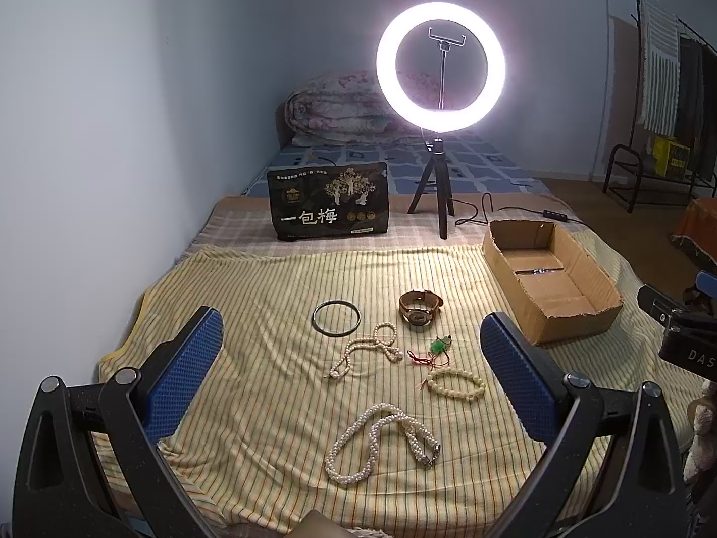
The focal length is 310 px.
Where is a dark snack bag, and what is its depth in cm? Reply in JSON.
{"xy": [312, 201], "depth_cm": 60.9}
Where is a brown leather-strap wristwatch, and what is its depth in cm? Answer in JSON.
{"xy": [418, 306], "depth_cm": 44.9}
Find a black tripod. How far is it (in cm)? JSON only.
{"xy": [436, 162], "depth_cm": 61.8}
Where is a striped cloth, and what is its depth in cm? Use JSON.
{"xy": [261, 422], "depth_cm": 28.6}
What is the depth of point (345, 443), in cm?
26.9
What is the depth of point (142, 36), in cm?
38.9
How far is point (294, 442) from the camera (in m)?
0.267
